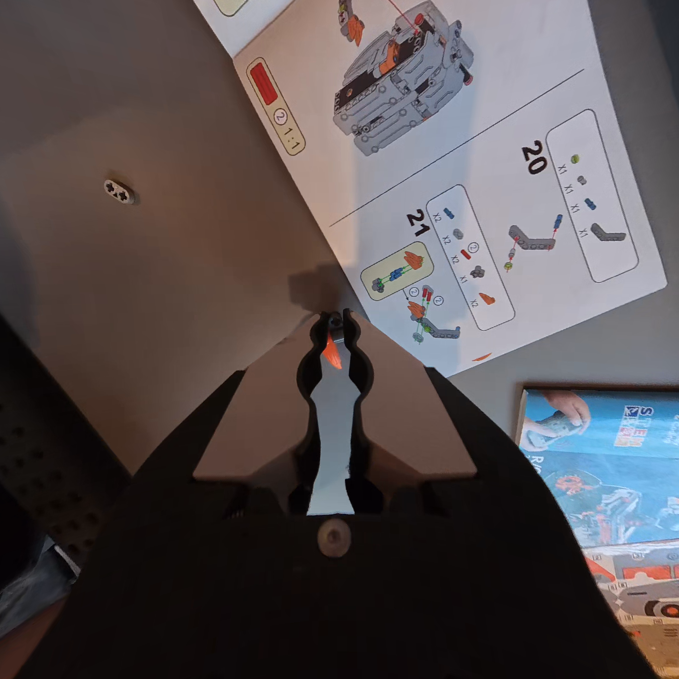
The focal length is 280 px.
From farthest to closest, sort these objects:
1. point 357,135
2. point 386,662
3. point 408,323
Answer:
point 408,323, point 357,135, point 386,662

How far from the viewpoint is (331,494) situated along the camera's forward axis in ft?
0.662

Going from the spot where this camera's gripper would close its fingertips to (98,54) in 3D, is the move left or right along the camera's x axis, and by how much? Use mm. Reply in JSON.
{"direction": "left", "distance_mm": 115}

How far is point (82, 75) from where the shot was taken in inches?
5.58

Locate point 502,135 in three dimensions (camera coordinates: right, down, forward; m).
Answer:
(0.069, -0.086, 0.121)

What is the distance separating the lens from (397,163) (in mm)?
128

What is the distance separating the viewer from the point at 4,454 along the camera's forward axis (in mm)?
212

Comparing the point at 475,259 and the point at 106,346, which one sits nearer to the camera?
the point at 475,259

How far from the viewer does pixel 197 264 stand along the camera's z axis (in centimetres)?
16.4

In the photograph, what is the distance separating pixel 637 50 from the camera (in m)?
0.108

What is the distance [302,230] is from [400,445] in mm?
119

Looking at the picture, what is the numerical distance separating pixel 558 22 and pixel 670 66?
0.151ft

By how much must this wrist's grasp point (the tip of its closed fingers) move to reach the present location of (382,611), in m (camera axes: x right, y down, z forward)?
(0.008, 0.053, -0.111)

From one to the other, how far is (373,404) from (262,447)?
3.2cm

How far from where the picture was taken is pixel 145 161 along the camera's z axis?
0.150 meters

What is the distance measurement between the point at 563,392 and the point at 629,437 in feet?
0.136

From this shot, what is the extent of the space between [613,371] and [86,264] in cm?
30.4

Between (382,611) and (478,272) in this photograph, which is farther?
(478,272)

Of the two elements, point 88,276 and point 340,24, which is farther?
point 88,276

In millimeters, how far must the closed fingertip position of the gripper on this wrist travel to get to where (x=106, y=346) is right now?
162

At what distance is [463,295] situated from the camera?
14.5 cm

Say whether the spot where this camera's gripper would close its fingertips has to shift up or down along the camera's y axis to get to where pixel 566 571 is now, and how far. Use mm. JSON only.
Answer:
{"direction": "down", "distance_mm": 53}

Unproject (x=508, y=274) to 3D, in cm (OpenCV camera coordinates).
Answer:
(8.2, -3.2, 13.8)

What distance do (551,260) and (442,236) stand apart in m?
0.052

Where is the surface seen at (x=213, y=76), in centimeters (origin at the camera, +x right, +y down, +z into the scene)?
(-5.9, -12.3, 13.3)

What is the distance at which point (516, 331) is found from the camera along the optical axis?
0.147m

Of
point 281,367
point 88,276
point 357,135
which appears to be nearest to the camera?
point 281,367
